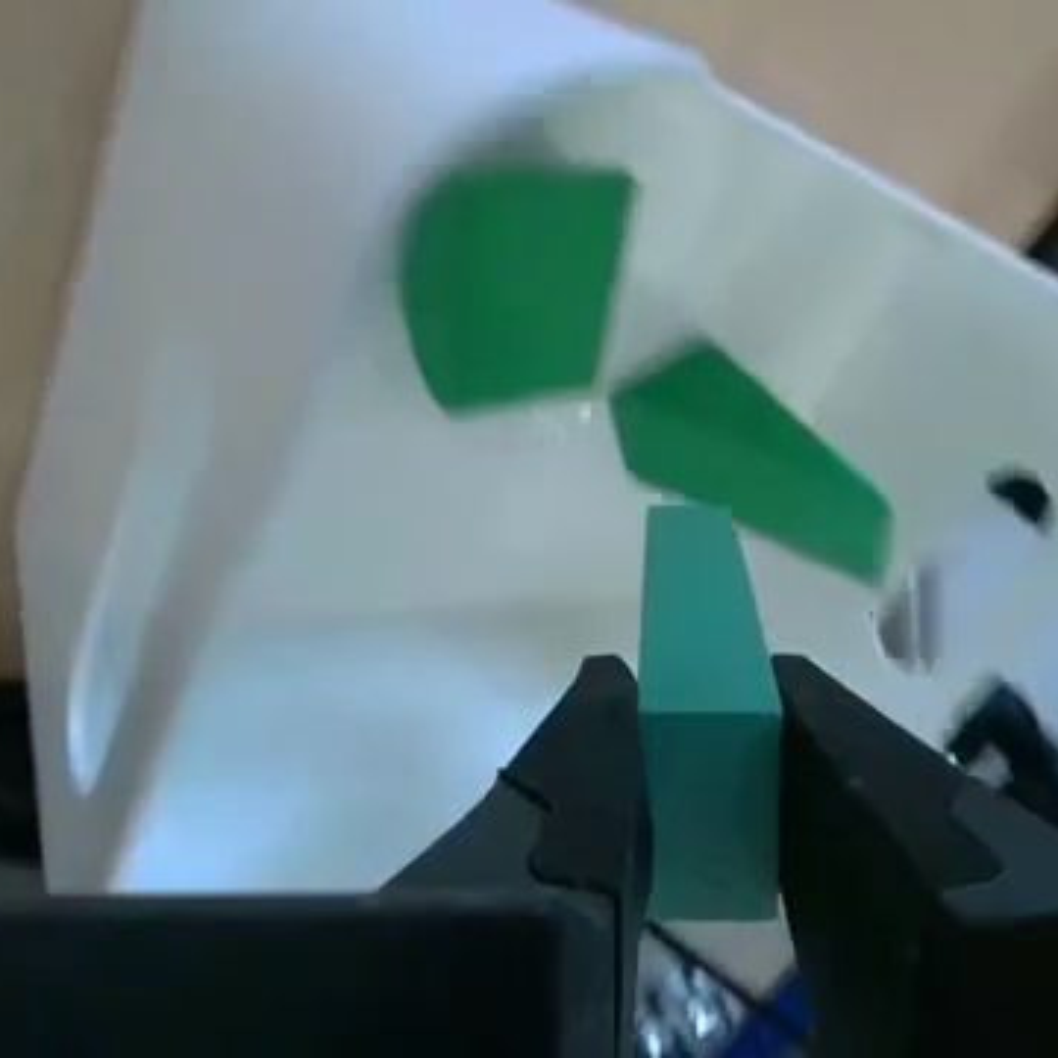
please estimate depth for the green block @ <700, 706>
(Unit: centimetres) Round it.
9 centimetres.
